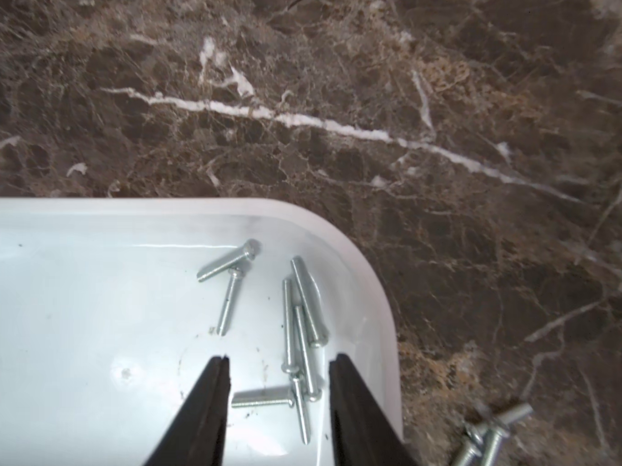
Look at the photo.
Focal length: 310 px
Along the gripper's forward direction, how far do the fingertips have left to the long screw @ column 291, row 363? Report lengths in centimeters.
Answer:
Around 4.5 cm to go.
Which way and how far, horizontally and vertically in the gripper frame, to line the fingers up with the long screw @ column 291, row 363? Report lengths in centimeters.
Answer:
Move 0.8 cm to the right and 5.4 cm down.
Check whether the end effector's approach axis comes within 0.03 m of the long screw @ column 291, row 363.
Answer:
No
